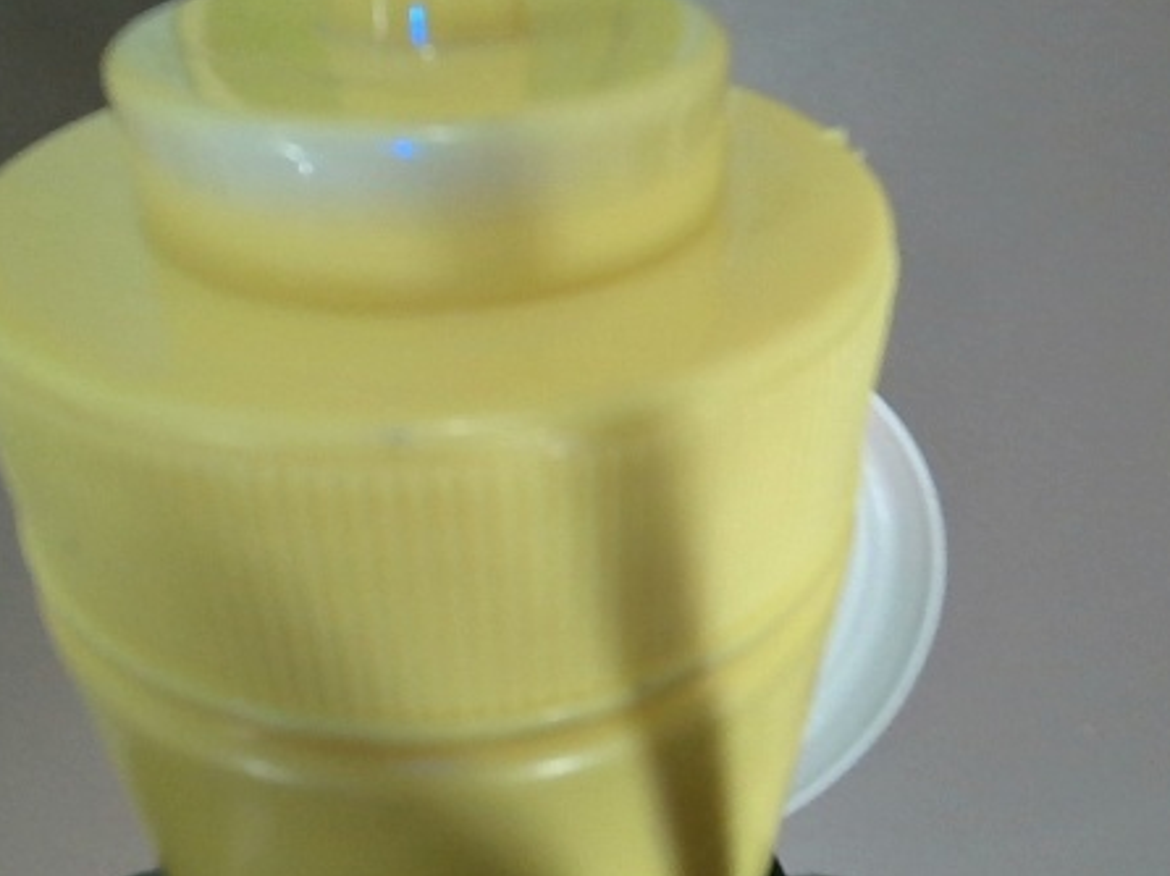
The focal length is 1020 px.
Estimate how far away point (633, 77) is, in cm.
24.0
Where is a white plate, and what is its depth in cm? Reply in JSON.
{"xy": [885, 622], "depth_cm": 34.4}
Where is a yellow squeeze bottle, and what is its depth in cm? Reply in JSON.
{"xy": [418, 360], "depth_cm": 8.5}
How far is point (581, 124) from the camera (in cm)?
16.4
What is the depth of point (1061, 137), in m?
0.31
